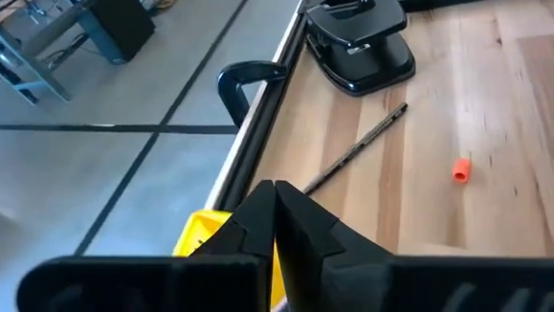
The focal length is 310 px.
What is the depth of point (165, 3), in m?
3.695
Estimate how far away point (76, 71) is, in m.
3.404
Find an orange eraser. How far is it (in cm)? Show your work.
Location: (461, 169)
Endpoints: (461, 158), (461, 182)
Size in the image = 182 - 158 = 24 px
Real size ≈ 2.0 cm
Depth = focal length × real size / size in the image = 310 × 2.0 / 24 = 25.8 cm
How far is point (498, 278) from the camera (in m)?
0.035
